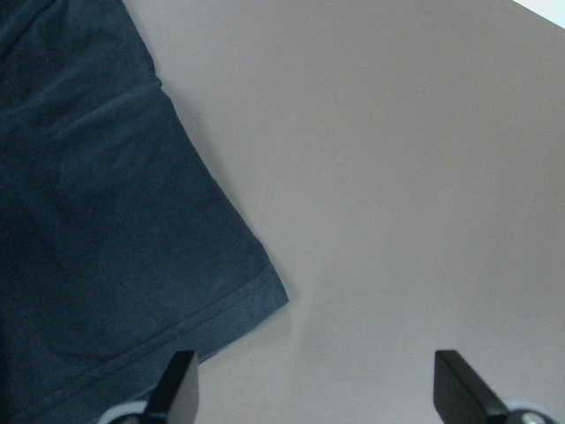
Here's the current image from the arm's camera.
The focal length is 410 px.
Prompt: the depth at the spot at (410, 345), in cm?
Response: Estimated at 25.2 centimetres.

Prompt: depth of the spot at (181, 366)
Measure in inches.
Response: That's 4.9 inches.

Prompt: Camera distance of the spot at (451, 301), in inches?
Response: It's roughly 10.5 inches from the lens.

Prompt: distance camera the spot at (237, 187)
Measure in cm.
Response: Looks like 26.2 centimetres.

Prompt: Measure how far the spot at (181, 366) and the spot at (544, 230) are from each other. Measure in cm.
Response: roughly 27.9 centimetres

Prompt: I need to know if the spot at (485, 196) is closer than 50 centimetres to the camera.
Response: yes

